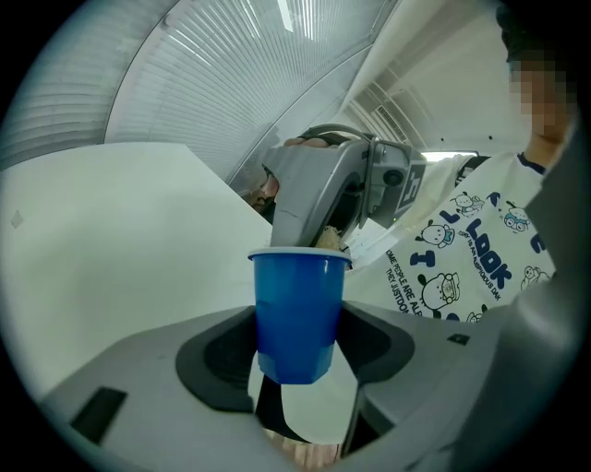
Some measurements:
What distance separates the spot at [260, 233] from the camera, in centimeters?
around 43 centimeters
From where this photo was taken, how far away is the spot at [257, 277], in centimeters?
around 10 centimeters
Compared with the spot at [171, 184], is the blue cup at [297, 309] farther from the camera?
no
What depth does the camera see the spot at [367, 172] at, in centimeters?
around 11 centimeters
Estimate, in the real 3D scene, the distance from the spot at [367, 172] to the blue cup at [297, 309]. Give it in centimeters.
around 12 centimeters
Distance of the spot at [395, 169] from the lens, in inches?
around 4 inches
